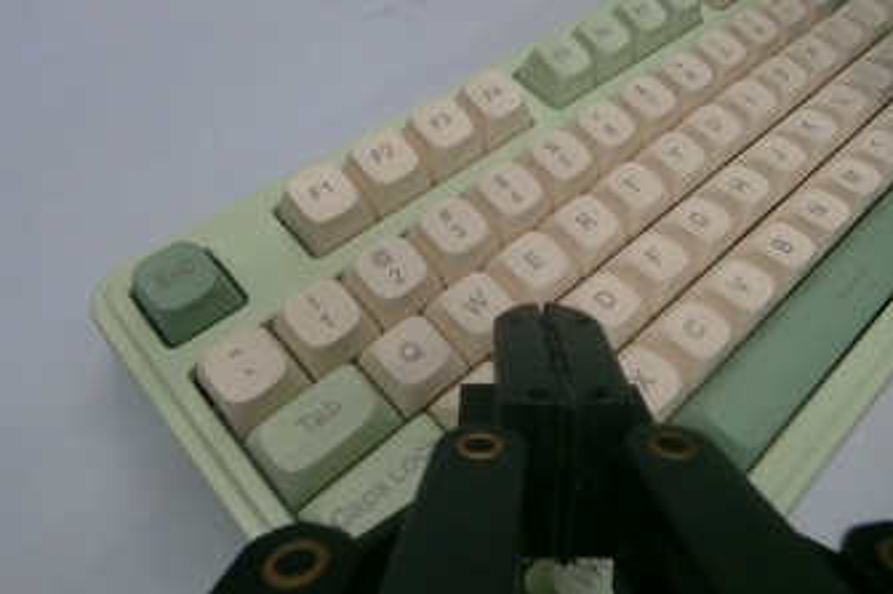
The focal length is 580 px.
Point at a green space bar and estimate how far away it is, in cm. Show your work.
Pixel: (747, 398)
Edge pixels: (799, 283), (855, 336)
Size in the image = sqrt((855 - 799)^2 + (336 - 283)^2) = 77 px
Actual size ≈ 1.8 cm
Depth = focal length * actual size / size in the image = 580 * 1.8 / 77 = 13.6 cm
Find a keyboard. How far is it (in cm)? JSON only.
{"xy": [713, 171], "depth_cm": 16.6}
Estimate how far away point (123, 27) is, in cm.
23.6
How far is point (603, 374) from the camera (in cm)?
8.0
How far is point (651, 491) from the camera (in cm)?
6.2
